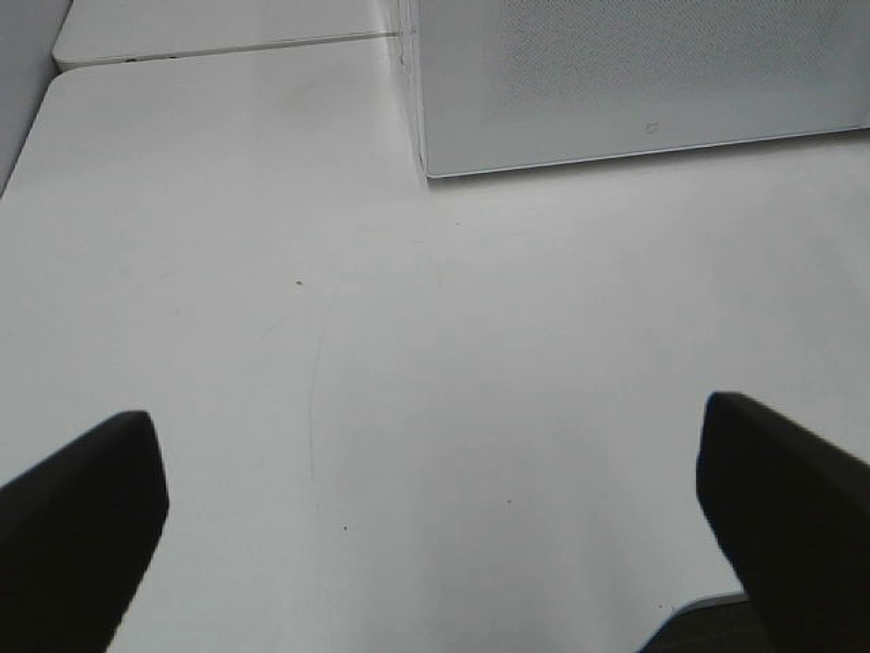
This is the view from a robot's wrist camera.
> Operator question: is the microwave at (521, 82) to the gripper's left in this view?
no
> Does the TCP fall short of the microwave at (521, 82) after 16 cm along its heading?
yes
